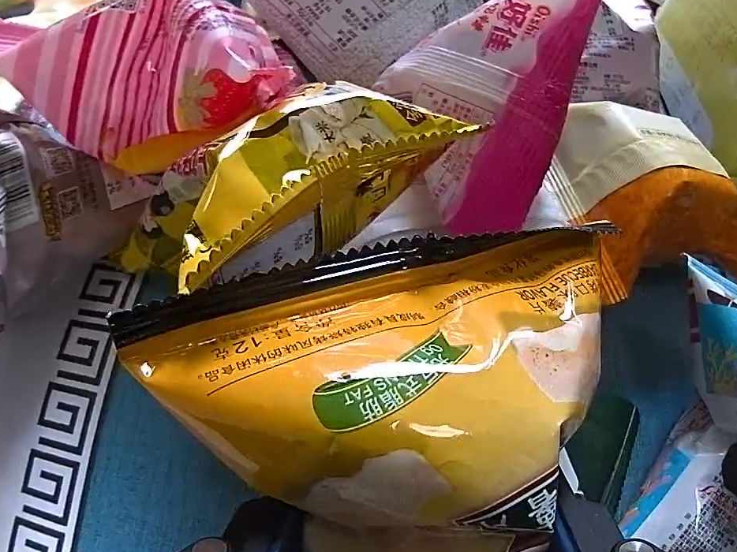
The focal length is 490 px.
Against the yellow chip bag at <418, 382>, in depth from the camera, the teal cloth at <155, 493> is farther.
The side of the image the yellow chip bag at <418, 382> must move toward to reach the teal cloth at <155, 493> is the left.
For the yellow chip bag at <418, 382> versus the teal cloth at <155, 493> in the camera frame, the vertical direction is up.
